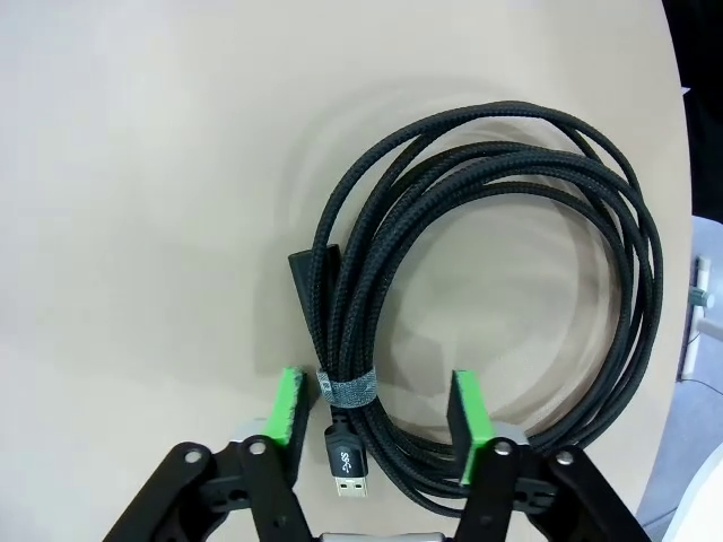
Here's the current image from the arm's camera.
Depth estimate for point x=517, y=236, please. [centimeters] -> 15.0
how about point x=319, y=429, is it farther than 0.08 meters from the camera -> yep
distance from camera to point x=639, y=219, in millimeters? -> 134
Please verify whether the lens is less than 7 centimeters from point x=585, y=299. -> nope
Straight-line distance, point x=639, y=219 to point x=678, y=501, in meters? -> 2.526
